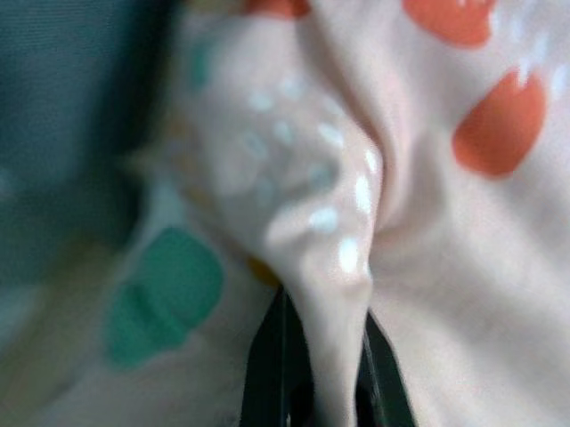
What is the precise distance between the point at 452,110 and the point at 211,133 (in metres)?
0.059

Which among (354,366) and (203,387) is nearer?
(354,366)

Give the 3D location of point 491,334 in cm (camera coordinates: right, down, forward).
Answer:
(5.3, 3.2, 9.5)

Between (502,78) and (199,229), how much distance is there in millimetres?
85

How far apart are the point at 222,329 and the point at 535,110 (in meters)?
0.096

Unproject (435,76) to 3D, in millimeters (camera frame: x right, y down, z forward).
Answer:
(36, -33, 88)

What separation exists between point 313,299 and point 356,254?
0.013 m

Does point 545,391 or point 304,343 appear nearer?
point 304,343

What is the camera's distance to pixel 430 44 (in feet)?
0.287

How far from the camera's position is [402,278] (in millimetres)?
93

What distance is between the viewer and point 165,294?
0.317ft

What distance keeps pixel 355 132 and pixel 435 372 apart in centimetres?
6.4

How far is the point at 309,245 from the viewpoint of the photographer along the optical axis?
0.243 ft

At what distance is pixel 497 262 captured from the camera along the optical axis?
0.090 m

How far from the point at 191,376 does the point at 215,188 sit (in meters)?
0.051

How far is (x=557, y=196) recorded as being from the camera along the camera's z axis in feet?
0.293

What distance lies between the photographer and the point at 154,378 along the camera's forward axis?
0.097 metres

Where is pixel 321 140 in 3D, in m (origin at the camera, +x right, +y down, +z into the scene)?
(0.007, -0.016, 0.080)

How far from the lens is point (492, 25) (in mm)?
88

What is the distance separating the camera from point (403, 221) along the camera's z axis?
0.090 m
